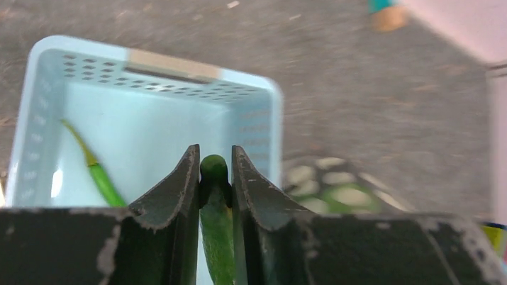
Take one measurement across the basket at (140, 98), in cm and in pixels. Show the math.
Physical size ~ 21.5 cm
Opposite edges: (17, 121), (281, 121)
Size in the image = 281 - 17 = 264 px
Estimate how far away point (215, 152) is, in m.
0.351
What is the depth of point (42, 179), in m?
0.271
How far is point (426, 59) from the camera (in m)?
0.570
